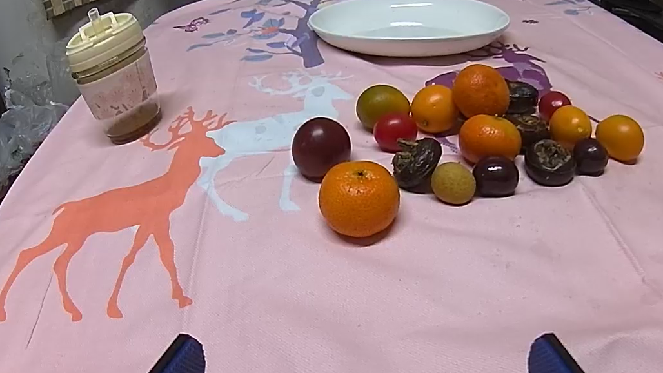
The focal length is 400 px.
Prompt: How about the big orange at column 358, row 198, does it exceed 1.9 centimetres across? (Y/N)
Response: Y.

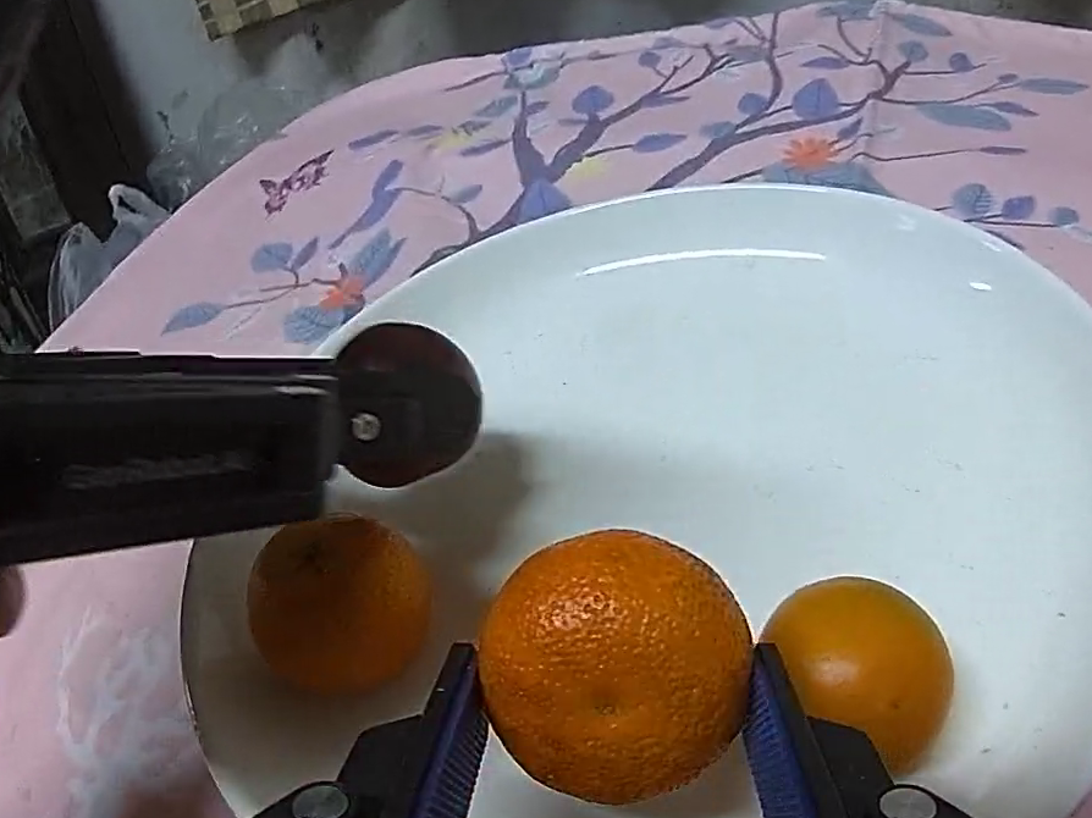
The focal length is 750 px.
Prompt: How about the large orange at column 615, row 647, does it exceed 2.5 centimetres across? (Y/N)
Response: Y.

